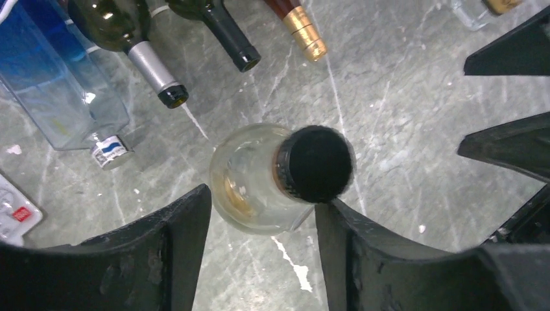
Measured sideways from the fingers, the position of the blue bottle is 19.7 cm left.
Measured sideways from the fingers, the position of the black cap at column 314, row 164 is 2.0 cm right.
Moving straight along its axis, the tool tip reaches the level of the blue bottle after 13.1 cm.
